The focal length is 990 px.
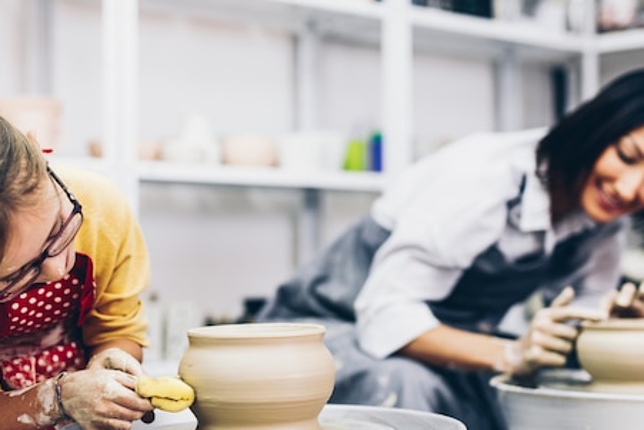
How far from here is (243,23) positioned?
3.09 m

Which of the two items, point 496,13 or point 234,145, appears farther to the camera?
point 496,13

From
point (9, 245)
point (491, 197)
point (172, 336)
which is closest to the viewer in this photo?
point (9, 245)

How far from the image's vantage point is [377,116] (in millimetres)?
3394

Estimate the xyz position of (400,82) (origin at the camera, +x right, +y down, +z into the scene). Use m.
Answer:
(0.23, -0.39, 2.91)

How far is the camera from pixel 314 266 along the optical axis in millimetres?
2345

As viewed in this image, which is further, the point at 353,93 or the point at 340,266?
the point at 353,93

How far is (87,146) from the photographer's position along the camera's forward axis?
103 inches

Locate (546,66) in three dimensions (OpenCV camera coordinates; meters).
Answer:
(0.87, -0.57, 3.89)

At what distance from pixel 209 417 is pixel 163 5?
186cm

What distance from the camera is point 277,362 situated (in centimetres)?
117

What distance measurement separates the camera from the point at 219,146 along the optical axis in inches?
105

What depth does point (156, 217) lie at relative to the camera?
9.46 ft

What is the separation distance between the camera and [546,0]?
3571 mm

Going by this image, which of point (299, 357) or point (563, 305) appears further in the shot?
point (563, 305)

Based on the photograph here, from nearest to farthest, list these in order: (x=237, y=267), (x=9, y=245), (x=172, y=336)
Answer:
(x=9, y=245), (x=172, y=336), (x=237, y=267)

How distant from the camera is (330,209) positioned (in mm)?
3317

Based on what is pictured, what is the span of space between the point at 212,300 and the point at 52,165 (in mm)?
1562

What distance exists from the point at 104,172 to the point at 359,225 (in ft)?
2.01

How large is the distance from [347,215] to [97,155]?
1131 mm

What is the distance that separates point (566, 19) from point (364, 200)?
97 centimetres

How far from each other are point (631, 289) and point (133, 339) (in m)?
0.88

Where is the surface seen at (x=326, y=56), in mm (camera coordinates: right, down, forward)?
(14, -522, 3281)
